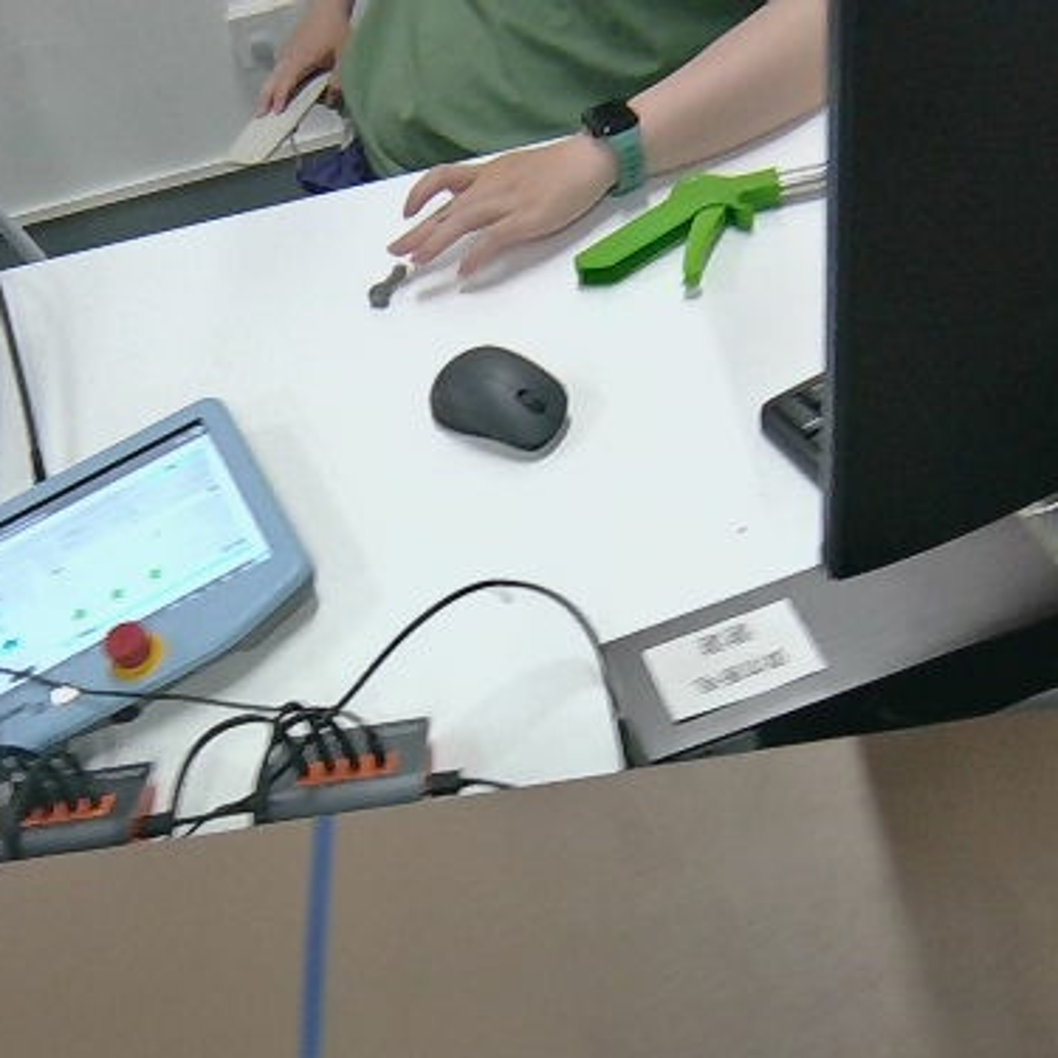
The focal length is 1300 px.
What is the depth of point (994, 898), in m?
0.518
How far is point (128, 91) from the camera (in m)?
2.314
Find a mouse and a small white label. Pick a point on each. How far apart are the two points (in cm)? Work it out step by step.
Mouse: pixel (497, 396), depth ≈ 87.5 cm
Small white label: pixel (763, 650), depth ≈ 65.6 cm
Offset in the image plane ≈ 21.8 cm
Depth offset = 87.5 − 65.6 = 21.9 cm
Total distance = √(offset in the image plane² + depth offset²) = √(21.8² + 21.9²) = 30.9 cm
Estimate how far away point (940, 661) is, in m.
0.632
